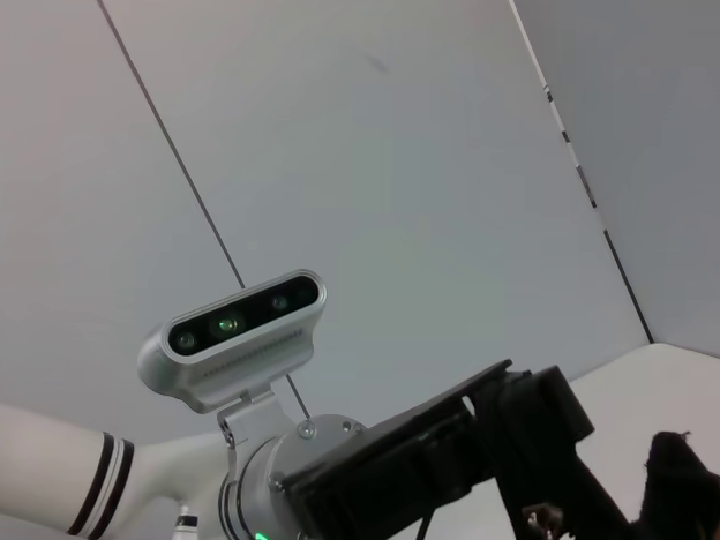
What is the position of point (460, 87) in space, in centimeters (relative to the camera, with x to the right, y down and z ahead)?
(11.6, -21.1, 80.8)

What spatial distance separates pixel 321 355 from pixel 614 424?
323mm

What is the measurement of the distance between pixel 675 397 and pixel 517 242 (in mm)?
244

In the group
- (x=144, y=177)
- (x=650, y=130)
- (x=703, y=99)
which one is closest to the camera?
(x=703, y=99)

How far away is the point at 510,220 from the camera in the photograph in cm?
83.1

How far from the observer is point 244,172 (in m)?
0.78

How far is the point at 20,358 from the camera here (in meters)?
0.76

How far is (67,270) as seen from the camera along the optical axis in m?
0.76

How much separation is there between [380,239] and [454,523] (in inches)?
12.52

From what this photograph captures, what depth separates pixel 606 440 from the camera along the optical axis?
676mm

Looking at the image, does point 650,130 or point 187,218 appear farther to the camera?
point 187,218

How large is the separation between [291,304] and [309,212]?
450 mm

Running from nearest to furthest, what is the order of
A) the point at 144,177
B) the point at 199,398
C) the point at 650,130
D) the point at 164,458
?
the point at 199,398, the point at 164,458, the point at 650,130, the point at 144,177

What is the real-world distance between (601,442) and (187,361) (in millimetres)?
488

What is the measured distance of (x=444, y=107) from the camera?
80.7 cm

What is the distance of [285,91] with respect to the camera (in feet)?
2.55

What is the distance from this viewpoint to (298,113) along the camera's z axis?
2.565 feet

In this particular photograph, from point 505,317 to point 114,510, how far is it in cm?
53.7

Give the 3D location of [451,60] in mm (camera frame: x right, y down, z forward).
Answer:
(105, -240, 803)

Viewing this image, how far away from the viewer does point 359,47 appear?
786 mm

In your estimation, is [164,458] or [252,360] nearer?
[252,360]

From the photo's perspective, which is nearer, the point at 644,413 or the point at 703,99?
the point at 703,99

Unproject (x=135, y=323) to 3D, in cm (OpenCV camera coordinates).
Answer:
(-24.6, 5.9, 77.3)
